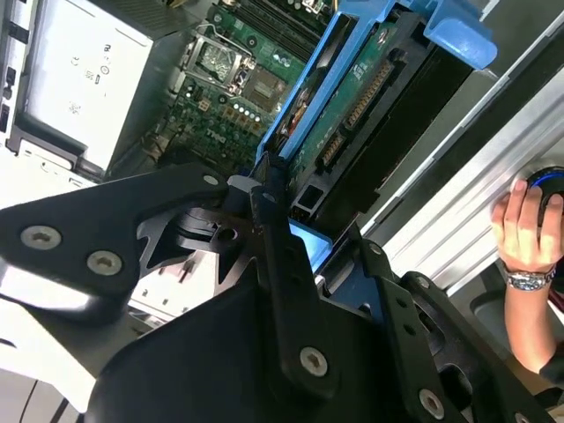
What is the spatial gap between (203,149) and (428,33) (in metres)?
0.39

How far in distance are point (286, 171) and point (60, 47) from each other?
23.4cm

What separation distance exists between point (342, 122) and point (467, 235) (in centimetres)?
50.2

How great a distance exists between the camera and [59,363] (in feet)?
0.20

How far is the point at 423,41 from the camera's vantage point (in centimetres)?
10.3

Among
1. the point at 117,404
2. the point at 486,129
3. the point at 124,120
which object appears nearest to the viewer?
the point at 117,404

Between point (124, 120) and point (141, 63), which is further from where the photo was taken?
point (124, 120)

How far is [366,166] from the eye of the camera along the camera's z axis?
121 mm

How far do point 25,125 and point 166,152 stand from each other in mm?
132

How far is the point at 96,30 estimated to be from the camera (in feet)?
0.84

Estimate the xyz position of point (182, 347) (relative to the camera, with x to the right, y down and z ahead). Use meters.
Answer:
(-0.018, 0.025, 0.063)

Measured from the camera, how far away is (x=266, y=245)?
3.50 inches

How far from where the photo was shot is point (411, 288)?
0.12 metres

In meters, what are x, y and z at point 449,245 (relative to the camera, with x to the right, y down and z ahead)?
(0.267, 0.056, 0.547)

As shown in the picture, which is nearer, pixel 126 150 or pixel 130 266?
pixel 130 266

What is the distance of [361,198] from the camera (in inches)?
4.99

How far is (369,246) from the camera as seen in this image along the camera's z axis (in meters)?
0.13

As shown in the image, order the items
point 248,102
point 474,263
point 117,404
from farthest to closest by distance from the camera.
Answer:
point 474,263, point 248,102, point 117,404

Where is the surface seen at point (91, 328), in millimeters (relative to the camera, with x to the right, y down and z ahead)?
(-35, 22, 65)

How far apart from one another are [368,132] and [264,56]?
0.32 metres

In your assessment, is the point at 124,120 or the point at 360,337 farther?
the point at 124,120

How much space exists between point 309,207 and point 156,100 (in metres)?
0.31

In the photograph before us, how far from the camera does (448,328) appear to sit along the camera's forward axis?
0.10 metres
